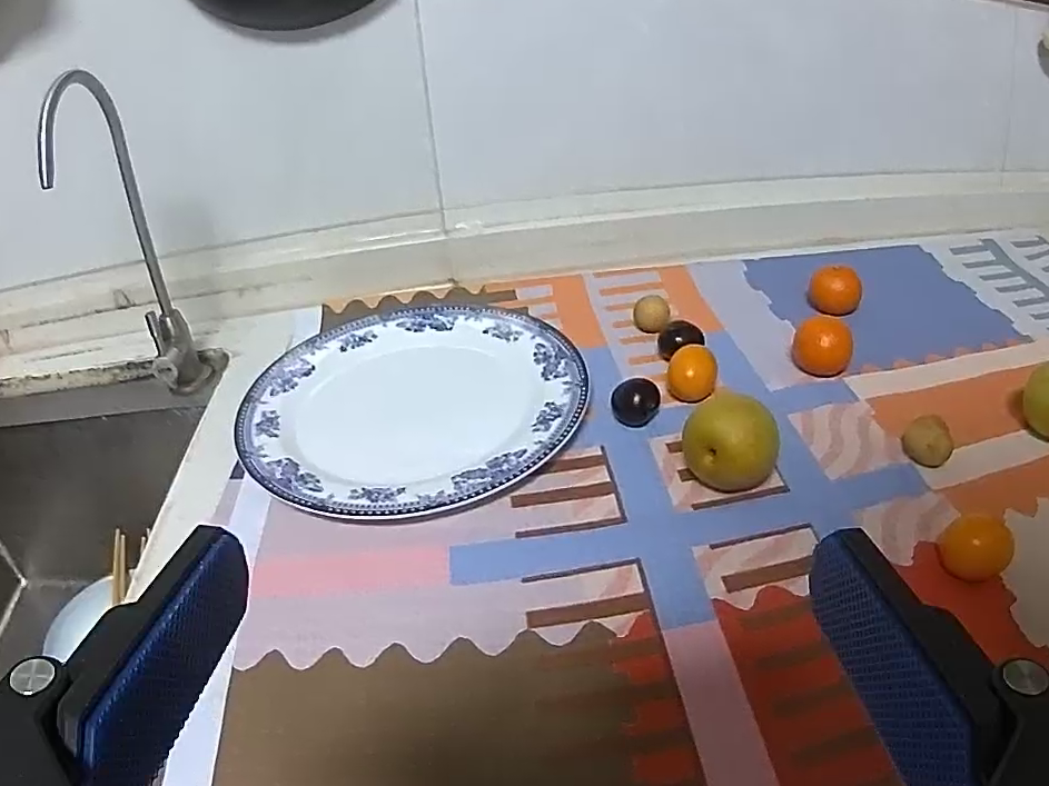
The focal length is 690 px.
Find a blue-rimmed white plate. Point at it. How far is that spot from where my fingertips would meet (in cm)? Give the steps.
Where the fingertips would meet: at (527, 516), depth ≈ 13.1 cm
Blue-rimmed white plate: at (270, 411), depth ≈ 41.2 cm
Ahead = object depth − fingertip depth = 41.2 − 13.1 = 28.1 cm
Right of the fingertips ≈ -16.4 cm
Down from the fingertips ≈ 1.2 cm
Straight-line distance = √(ahead² + right² + down²) = √(28.1² + (-16.4)² + 1.2²) = 32.6 cm
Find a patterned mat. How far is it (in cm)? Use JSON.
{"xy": [491, 750], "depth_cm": 22.1}
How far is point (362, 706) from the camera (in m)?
0.24
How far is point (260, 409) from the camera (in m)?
0.41
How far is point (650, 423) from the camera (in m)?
0.39
